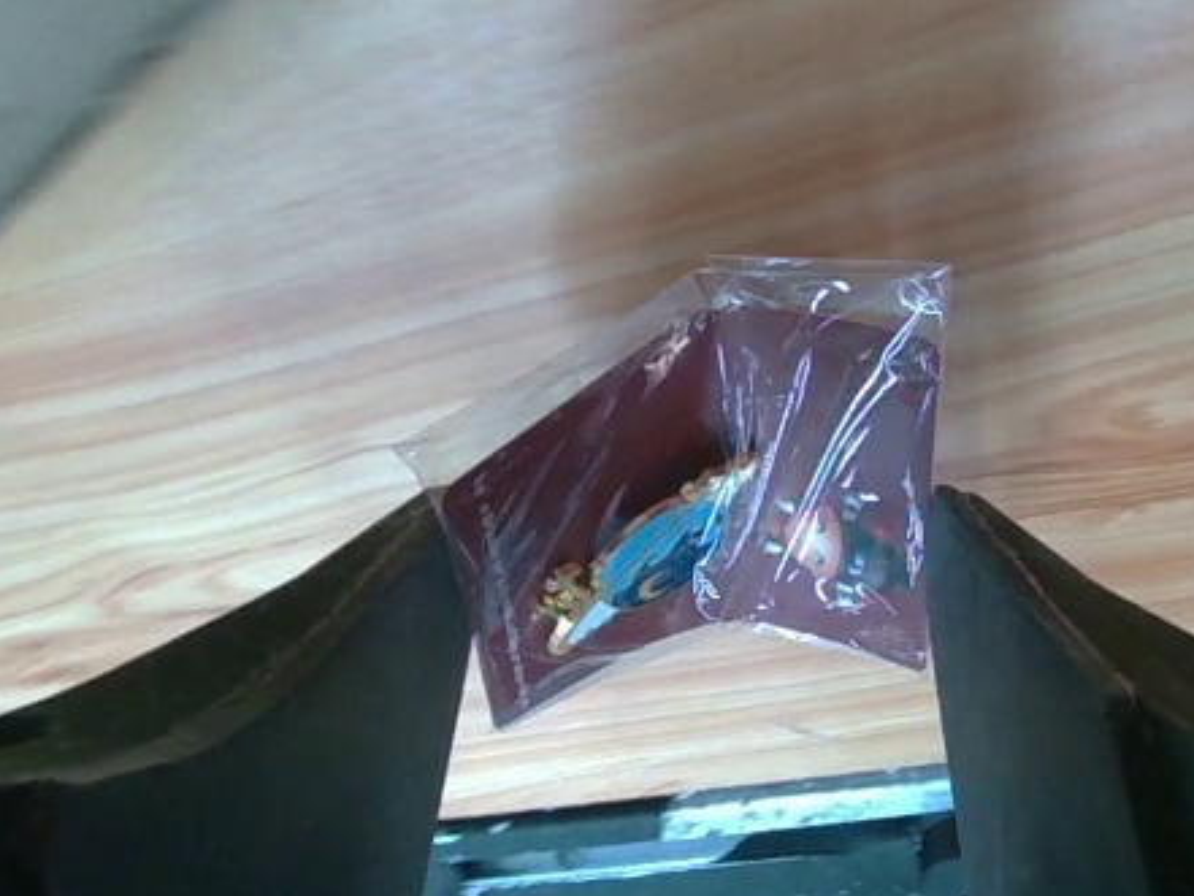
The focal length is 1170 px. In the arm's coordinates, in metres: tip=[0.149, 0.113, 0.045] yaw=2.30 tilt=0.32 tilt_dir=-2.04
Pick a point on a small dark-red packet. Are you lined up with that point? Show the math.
Small dark-red packet: pixel (699, 510)
Where the gripper would land: (653, 513)
Offset right in the image ≈ 0.006 m
Offset up in the image ≈ -0.001 m
Image right, in the arm's axes = (cos(yaw), sin(yaw)) = (cos(2.30), sin(2.30)) = (-0.666, 0.746)
Image up, in the arm's axes = (-sin(yaw), cos(yaw)) = (-0.746, -0.666)
Move = offset right × image right + offset up × image up = 0.006 × (-0.666, 0.746) + (-0.001) × (-0.746, -0.666) = (-0.003, 0.005) m
New position = tip + move = (0.149, 0.113) + (-0.003, 0.005) = (0.146, 0.118) m
Distance to move = √((-0.003)² + 0.005²) = 0.006 m
Lined up (within 0.02 m)? 0.006 < 0.02, so yes
